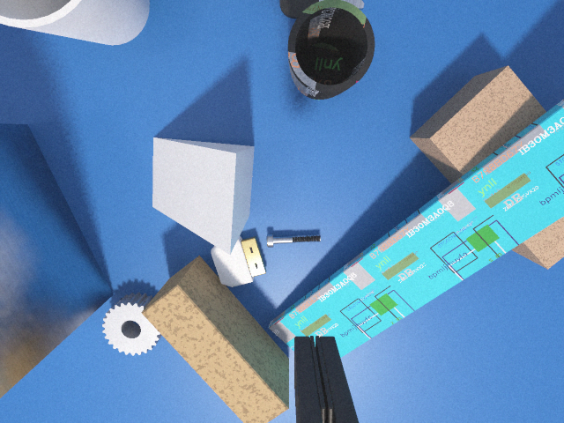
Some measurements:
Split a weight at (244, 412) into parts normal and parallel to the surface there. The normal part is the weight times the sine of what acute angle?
90°
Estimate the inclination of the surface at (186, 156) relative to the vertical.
39°
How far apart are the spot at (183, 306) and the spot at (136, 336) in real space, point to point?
3 inches
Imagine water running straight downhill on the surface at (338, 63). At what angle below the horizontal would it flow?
1°
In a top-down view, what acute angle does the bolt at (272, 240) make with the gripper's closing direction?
3°
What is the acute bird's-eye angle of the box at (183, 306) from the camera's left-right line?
52°
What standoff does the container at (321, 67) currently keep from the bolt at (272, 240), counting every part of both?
3 inches
